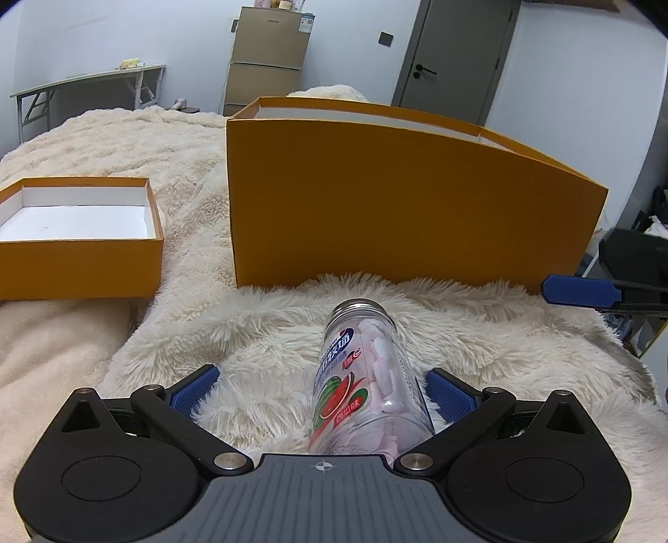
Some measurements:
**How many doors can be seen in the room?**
One door

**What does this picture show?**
A black gripper with blue pads is around a clear jar with a watermelon on its label, lying on a fluffy cream blanket in front of orange-brown open boxes in a white-walled room.

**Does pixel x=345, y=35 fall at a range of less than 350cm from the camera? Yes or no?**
Yes.

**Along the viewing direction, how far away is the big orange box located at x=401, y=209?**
16.6cm.

